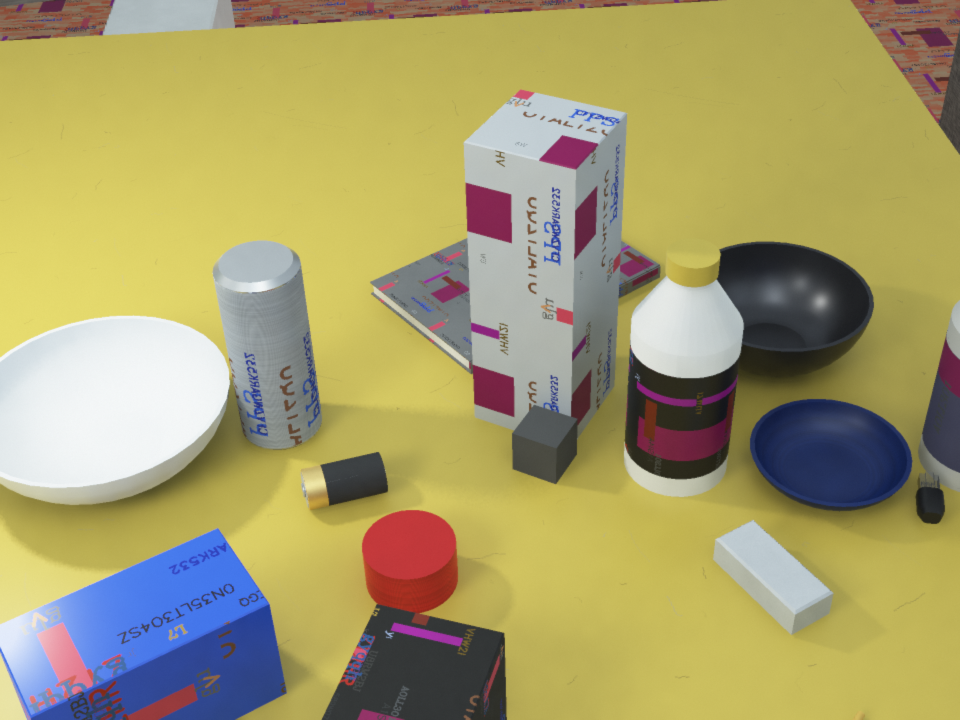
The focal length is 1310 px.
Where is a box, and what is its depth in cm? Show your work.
Location: (150, 643)
Endpoints: (24, 713), (269, 604)
Size in pixels = √((269 − 24)² + (713 − 604)²) = 268 px
Real size ≈ 12.4 cm
Depth = focal length × real size / size in pixels = 1310 × 12.4 / 268 = 60.6 cm
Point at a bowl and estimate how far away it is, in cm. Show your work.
Location: (830, 454)
Endpoints: (752, 455), (910, 455)
Size in pixels = 910 − 752 = 158 px
Real size ≈ 9.6 cm
Depth = focal length × real size / size in pixels = 1310 × 9.6 / 158 = 79.6 cm
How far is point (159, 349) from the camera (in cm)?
90.0
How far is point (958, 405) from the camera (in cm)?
78.0
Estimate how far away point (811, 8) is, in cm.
136.6
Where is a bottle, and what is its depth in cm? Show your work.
Location: (682, 376)
Endpoints: (629, 361), (737, 373)
Size in pixels = √((737 − 629)² + (373 − 361)²) = 109 px
Real size ≈ 6.3 cm
Depth = focal length × real size / size in pixels = 1310 × 6.3 / 109 = 75.7 cm
